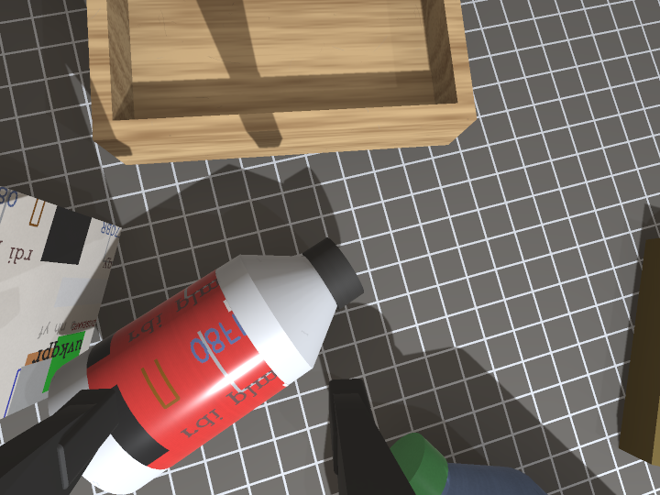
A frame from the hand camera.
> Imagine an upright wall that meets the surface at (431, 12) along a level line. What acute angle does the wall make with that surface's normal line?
Roughly 90 degrees.
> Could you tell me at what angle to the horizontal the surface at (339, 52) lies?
Roughly 0 degrees.
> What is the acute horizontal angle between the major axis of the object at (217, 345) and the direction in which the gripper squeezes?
Roughly 32 degrees.
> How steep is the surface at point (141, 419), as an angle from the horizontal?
Roughly 9 degrees.
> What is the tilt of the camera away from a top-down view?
Roughly 8 degrees.
